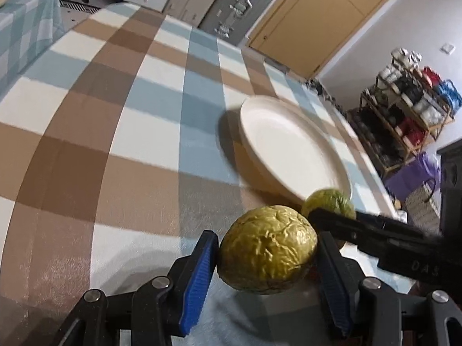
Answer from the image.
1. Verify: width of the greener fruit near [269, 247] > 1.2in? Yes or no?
Yes
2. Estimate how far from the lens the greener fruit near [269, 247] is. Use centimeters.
It's 9cm away.
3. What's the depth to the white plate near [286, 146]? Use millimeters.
The depth is 337mm.
